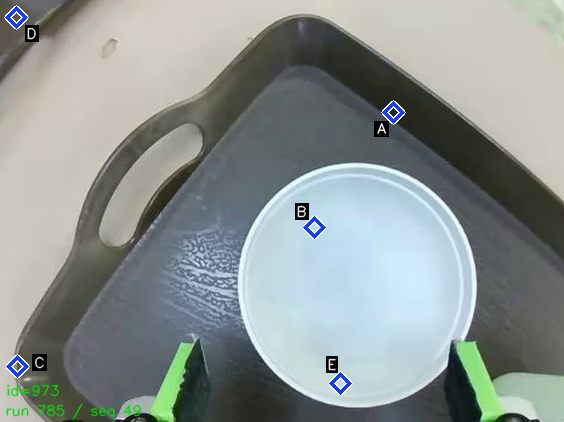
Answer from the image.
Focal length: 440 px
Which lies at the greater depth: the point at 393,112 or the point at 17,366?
The point at 393,112.
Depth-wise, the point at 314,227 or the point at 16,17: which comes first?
The point at 314,227.
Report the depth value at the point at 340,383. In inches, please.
~7.8 inches.
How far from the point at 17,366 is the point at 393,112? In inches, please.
~10.7 inches.
